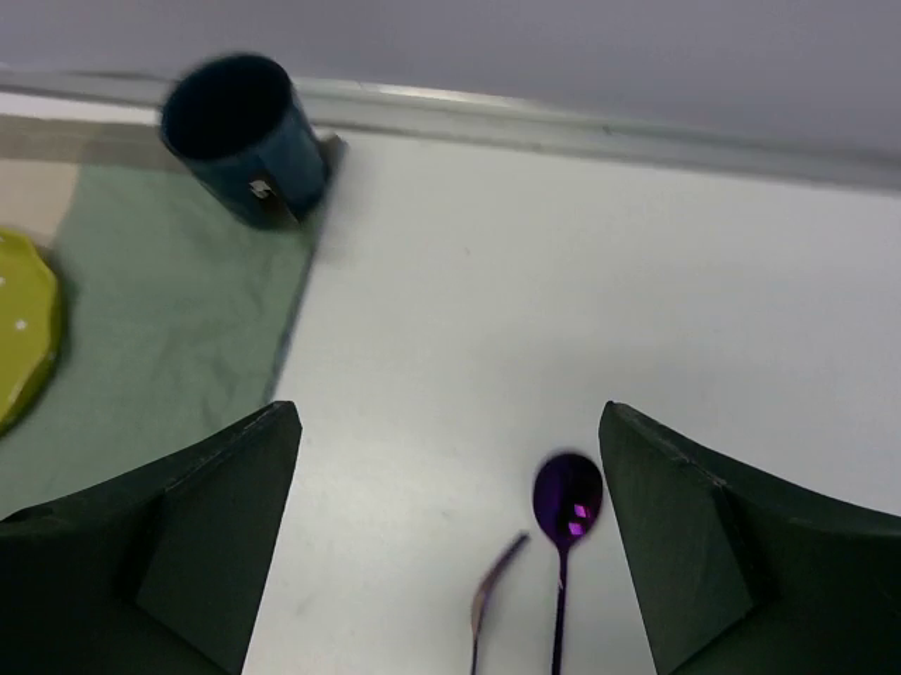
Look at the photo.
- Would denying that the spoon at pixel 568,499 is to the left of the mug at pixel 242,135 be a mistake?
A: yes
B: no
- B
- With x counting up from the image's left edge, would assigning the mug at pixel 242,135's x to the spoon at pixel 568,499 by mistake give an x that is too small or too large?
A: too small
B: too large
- A
